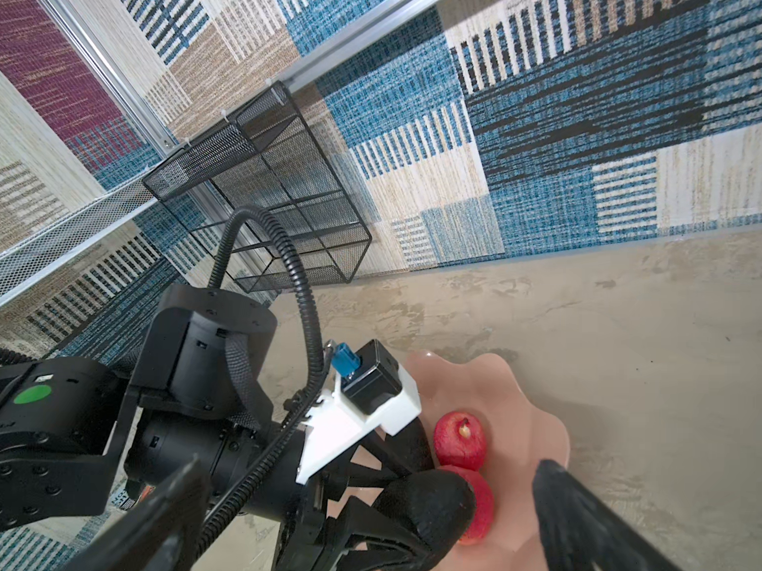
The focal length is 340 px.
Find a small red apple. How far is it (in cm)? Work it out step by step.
Position in the image: (460, 444)
Edge pixels: (433, 435), (486, 444)
Apparent span = sqrt((486 - 433)^2 + (444 - 435)^2) = 54 px
Real span: about 5.1 cm
Distance = focal length * real span / apparent span = 340 * 5.1 / 54 = 32.1 cm
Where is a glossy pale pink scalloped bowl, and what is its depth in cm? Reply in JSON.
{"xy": [499, 565], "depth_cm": 26.6}
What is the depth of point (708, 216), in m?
0.445
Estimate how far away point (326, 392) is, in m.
0.210
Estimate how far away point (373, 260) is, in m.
0.745
